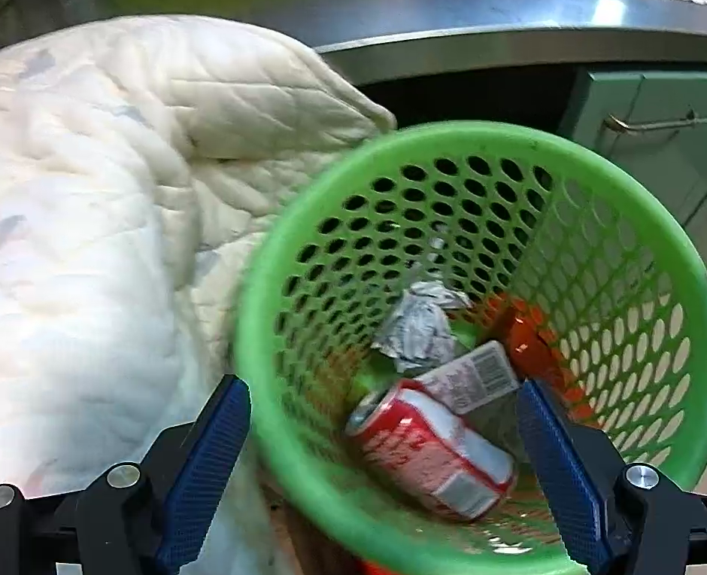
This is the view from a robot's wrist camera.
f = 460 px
Q: Is the red cola can seen at (429, 448) farther from the camera than the small carton seen at (472, 374)?
A: Nope
Q: Need to know if the point at (671, 449) is further from the camera than the green perforated basket seen at (627, 197).
A: Nope
Q: what is distance of the crumpled paper ball seen at (417, 330) to the camera
(in centimetres)
A: 37.7 cm
Q: What's the depth to the quilted white cloth seen at (2, 227)? (in centimetres)
A: 17.2 cm
Q: Checking: how far is the small carton seen at (472, 374) from the red cola can seen at (429, 448)? (in centimetres)
A: 8.1 cm
Q: The point at (153, 393) — depth? (in centimetres)
A: 16.6 cm
Q: What distance is the point at (696, 224) from the camera at? (in centimetres)
A: 59.2 cm
